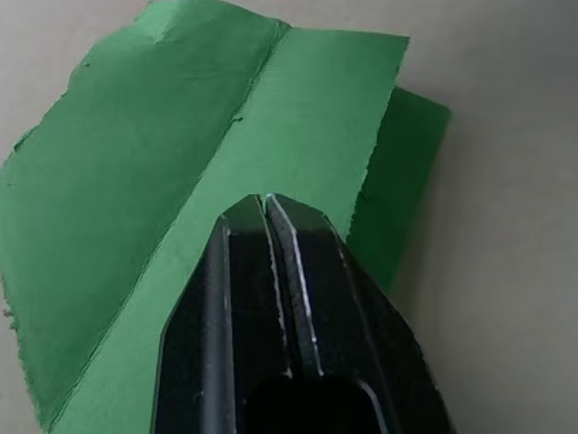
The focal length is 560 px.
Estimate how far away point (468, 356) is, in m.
0.11
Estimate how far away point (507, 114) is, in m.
0.14
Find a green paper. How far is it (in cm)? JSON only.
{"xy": [213, 102], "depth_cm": 12.8}
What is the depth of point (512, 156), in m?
0.13
